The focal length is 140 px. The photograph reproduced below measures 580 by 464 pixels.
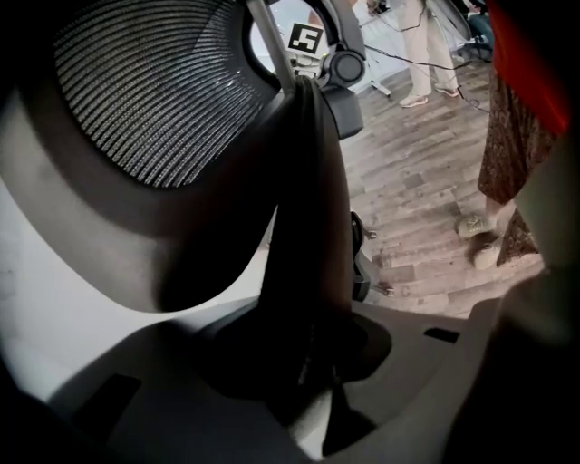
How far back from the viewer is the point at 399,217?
0.790 meters

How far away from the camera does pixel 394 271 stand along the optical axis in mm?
736

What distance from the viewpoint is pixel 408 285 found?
2.120ft

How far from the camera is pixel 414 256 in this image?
0.663 metres

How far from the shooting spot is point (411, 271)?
653 mm

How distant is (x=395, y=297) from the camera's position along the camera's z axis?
680mm

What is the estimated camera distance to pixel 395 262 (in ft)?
2.454

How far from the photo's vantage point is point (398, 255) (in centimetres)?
74.7
